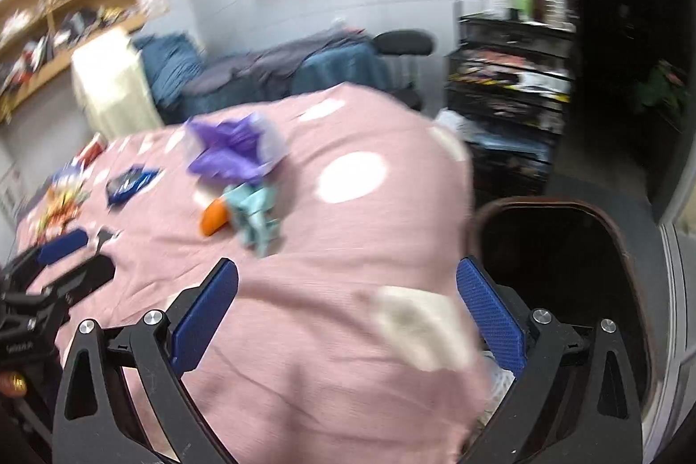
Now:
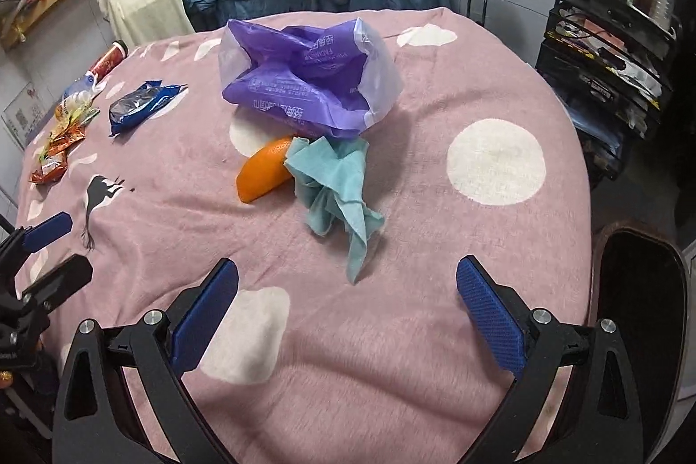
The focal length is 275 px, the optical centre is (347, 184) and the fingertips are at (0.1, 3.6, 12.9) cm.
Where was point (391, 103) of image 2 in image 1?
[278, 158]
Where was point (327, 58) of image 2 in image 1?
[242, 138]
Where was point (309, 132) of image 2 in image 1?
[238, 183]
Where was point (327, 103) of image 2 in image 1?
[246, 164]
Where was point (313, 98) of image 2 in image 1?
[237, 162]
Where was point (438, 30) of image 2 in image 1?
[333, 102]
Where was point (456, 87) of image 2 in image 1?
[330, 139]
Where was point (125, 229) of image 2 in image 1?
[126, 255]
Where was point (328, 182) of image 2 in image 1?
[243, 204]
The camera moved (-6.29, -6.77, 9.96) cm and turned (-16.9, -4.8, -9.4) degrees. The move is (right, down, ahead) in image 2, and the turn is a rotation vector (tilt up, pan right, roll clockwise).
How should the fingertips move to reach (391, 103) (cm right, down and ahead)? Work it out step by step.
In image 1: (278, 158)
Lens distortion: small
Corrected for the turn = (278, 158) rotated by (16.9, 4.8, 9.4) degrees = (310, 63)
Disparity in x = 310 - 391 = -81 px
Pixels from centre = 310 - 347 = -37 px
Depth = (focal length * move right - pixels from centre * move ahead) / disparity = (275 * (-6.29) - (-37) * 9.96) / (-81) = (-1729.75 - (-368.52)) / (-81) = -1361.23 / (-81) = 16.8 cm
Right of the camera ~ 2.8 cm
Down from the camera ~ -5.2 cm
Offset = (right, down, depth) - fingertips = (2.8, -5.2, 16.8) - (0.1, 3.6, 12.9) = (2.7, -8.8, 3.9) cm
Between the fingers? no
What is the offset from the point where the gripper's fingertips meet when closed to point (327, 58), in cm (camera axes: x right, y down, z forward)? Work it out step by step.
In image 1: (242, 138)
Lens distortion: too large to triangulate
Depth by eye ~ 16.7 cm
Right of the camera ~ -1.3 cm
Down from the camera ~ -8.2 cm
Offset = (right, down, depth) - fingertips = (-1.3, -8.2, 16.7) - (0.1, 3.6, 12.9) = (-1.4, -11.8, 3.8) cm
Between the fingers? no
